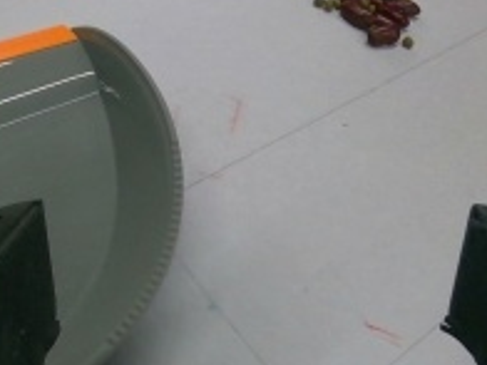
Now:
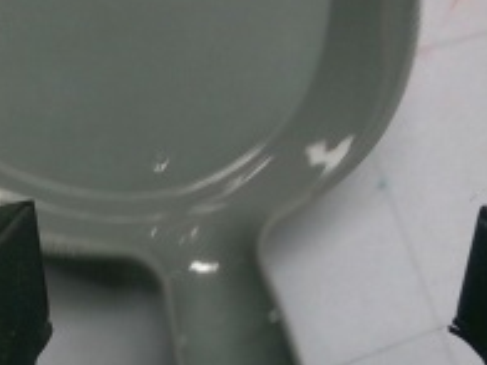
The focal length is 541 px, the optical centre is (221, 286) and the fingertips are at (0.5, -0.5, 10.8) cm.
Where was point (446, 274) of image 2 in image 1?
out of view
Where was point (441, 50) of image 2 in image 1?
[232, 169]
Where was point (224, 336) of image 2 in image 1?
out of view
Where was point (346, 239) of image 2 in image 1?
out of view
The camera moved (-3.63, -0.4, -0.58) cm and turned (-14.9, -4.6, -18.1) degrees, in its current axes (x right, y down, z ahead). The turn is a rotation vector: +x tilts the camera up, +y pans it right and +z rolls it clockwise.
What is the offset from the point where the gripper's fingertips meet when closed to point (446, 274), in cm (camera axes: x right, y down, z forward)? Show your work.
In image 1: out of view, so can't triangulate
Depth by eye: about 17.4 cm
Right of the camera = (x - centre x) * depth / focal length = (446 - 221) * 17.4 / 541 = 7.2 cm
Down from the camera = (y - centre y) * depth / focal length = (274 - 286) * 17.4 / 541 = -0.4 cm
Offset = (right, down, depth) - fingertips = (7.2, -0.4, 17.4) - (0.5, -0.5, 10.8) = (6.7, 0.1, 6.6) cm
Is that point where the fingertips would close? no
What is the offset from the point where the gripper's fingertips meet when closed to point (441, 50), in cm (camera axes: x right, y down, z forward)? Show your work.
In image 1: (232, 169)
Lens distortion: small
Corrected for the turn = (232, 169) rotated by (14.9, 4.6, 18.1) degrees = (342, 28)
Shift in x = 342 - 441 = -99 px
Pixels from centre = 342 - 221 = 121 px
Depth = (focal length * move right - pixels from centre * move ahead) / shift = (541 * (-3.63) - 121 * (-0.58)) / (-99) = (-1963.83 - (-70.18)) / (-99) = -1893.65 / (-99) = 19.1 cm
Right of the camera = (x - centre x) * depth / focal length = (441 - 221) * 19.1 / 541 = 7.8 cm
Down from the camera = (y - centre y) * depth / focal length = (50 - 286) * 19.1 / 541 = -8.3 cm
Offset = (right, down, depth) - fingertips = (7.8, -8.3, 19.1) - (0.5, -0.5, 10.8) = (7.3, -7.8, 8.3) cm
Is that point where the fingertips would close? no
